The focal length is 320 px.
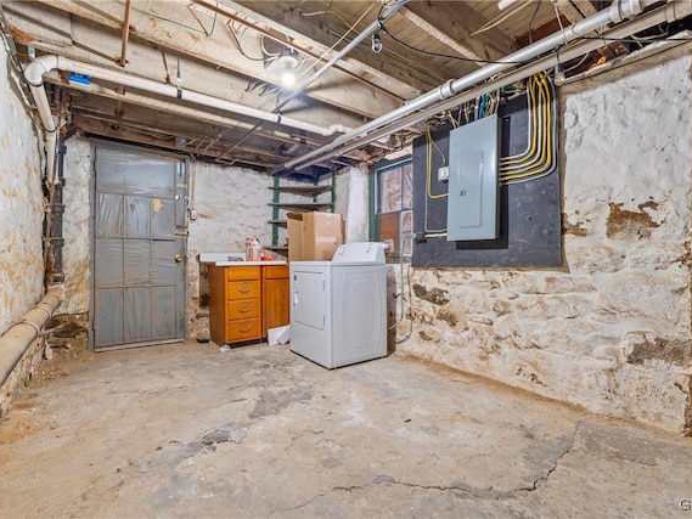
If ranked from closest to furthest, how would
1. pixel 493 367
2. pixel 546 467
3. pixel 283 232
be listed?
1. pixel 546 467
2. pixel 493 367
3. pixel 283 232

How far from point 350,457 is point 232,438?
61 centimetres

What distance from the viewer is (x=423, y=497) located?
49.5 inches

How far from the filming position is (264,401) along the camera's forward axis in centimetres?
206

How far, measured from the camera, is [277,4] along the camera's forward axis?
1701mm

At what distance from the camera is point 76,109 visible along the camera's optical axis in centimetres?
278

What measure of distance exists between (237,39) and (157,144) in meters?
1.93

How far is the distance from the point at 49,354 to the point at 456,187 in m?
3.84

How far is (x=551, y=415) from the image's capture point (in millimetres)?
1959

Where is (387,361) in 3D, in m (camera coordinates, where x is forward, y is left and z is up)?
(2.94, -0.36, -0.92)

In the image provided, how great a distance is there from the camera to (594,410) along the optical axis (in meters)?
1.97

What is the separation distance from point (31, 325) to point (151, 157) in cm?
236

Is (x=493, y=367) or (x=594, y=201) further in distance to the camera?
(x=493, y=367)

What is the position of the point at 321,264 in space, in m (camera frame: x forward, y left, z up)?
(2.77, 0.22, -0.04)

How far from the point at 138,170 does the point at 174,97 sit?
1431 mm

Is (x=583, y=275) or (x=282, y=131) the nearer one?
(x=583, y=275)

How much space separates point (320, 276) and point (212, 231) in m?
1.90

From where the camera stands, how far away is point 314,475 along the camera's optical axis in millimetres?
1361

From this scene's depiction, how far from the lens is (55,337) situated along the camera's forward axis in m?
3.05

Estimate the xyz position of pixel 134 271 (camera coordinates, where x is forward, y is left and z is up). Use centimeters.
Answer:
(340, 228, -13)

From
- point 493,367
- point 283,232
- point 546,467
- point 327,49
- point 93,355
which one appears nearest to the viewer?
point 546,467

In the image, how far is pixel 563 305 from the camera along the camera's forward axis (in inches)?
83.2

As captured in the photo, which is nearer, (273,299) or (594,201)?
(594,201)
